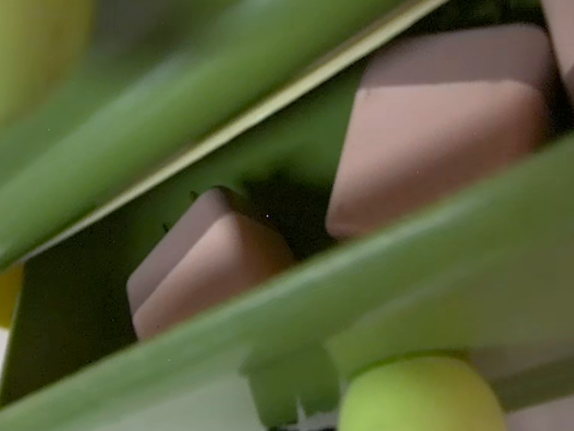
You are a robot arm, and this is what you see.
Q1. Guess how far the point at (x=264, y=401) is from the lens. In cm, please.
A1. 8.8 centimetres

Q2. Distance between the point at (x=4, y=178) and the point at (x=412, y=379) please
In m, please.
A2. 0.063 metres

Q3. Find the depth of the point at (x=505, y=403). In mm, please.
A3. 98 millimetres

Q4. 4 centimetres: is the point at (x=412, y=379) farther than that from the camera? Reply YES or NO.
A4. YES

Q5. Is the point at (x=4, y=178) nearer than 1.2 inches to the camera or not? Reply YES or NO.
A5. NO

